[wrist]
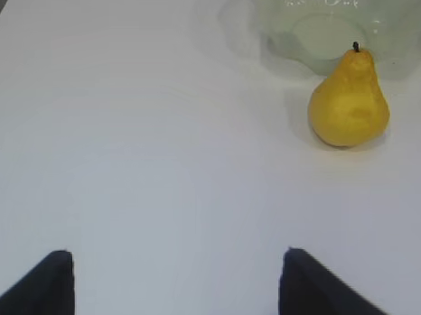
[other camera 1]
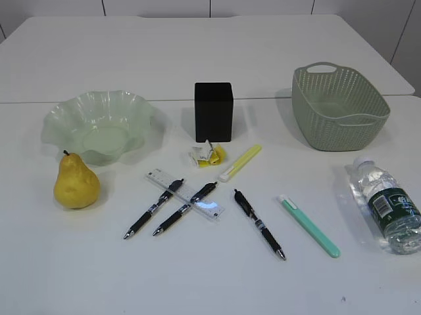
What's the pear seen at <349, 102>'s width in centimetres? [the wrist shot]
7.0
